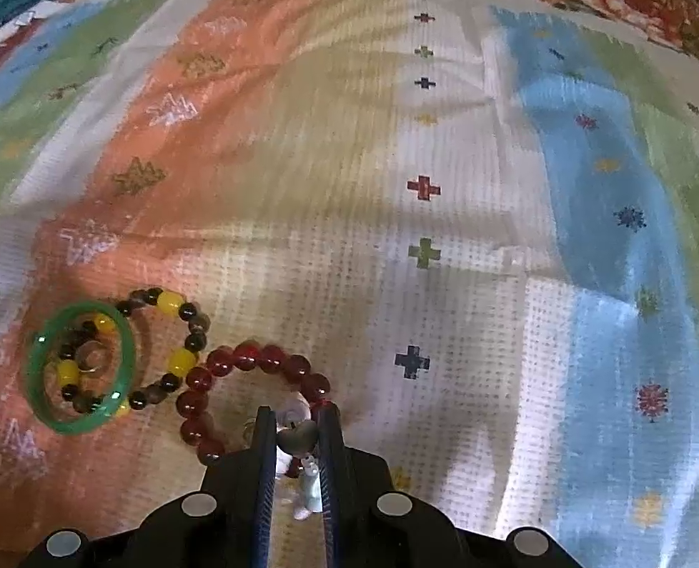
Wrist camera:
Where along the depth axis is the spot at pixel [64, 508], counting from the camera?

about 16.0 cm

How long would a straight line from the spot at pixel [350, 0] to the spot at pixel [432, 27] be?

about 9.4 cm

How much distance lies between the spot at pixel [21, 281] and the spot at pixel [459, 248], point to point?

about 25.9 cm

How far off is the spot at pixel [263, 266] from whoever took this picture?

about 22.4 cm

